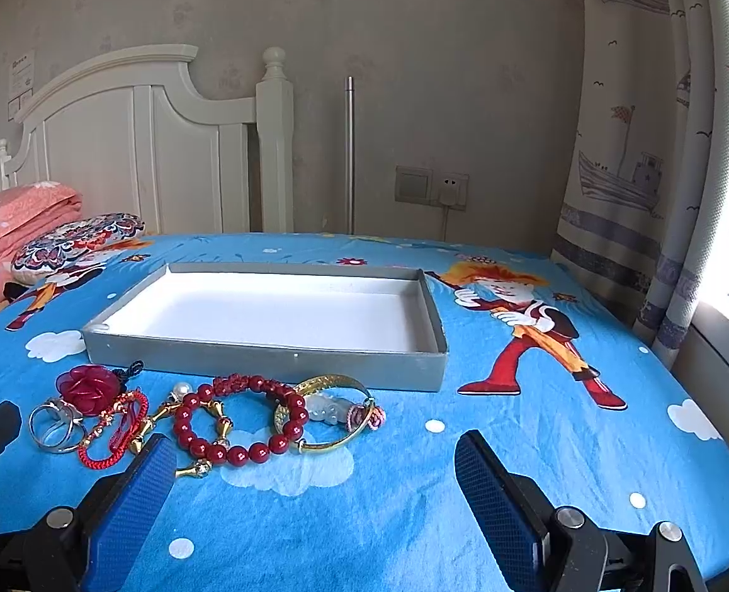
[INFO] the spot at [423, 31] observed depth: 766 mm
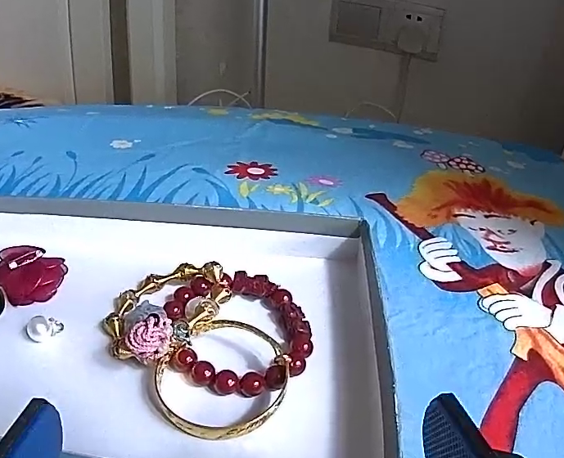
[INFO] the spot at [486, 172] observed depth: 457 mm
